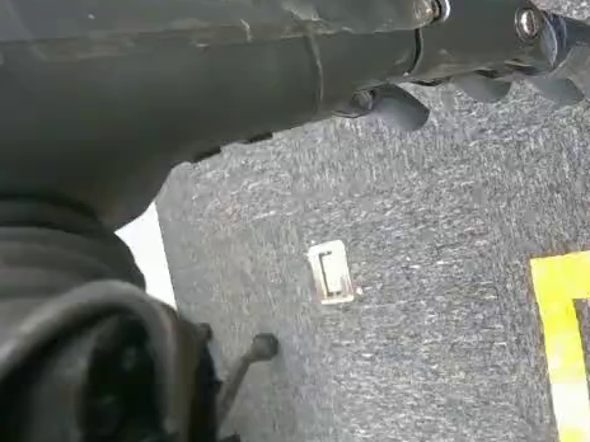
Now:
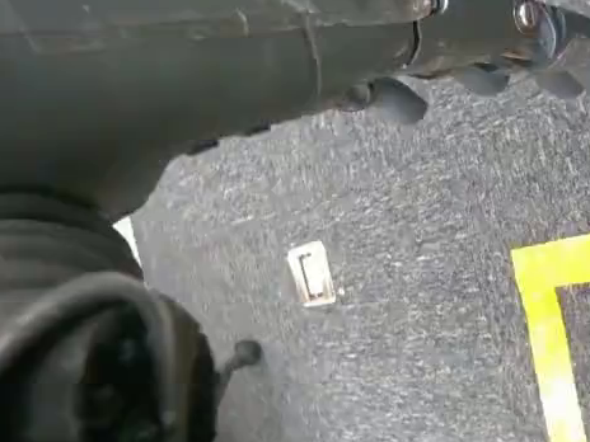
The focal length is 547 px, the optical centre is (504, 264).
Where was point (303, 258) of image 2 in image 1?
[323, 256]
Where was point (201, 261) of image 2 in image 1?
[223, 253]
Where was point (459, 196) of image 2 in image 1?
[481, 202]
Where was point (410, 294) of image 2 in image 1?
[427, 297]
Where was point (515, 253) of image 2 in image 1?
[534, 263]
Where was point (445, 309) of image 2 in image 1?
[462, 314]
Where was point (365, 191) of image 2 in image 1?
[387, 192]
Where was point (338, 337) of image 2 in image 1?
[355, 336]
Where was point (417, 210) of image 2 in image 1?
[438, 214]
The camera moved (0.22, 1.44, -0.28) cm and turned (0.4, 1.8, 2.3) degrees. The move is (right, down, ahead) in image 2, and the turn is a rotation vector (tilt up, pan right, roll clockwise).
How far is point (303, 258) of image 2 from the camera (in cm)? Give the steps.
Same point in image 1: (323, 256)
Lens distortion: small
Corrected for the turn = (323, 256) rotated by (-0.4, -1.8, -2.3) degrees = (304, 267)
Disparity in y = 267 - 258 = 9 px, too small to triangulate
Depth ≈ 85.5 cm
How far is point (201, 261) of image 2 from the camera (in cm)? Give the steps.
Same point in image 1: (223, 253)
Lens distortion: small
Corrected for the turn = (223, 253) rotated by (-0.4, -1.8, -2.3) degrees = (201, 268)
Disparity in y = 268 - 261 = 7 px, too small to triangulate
Depth ≈ 102.9 cm
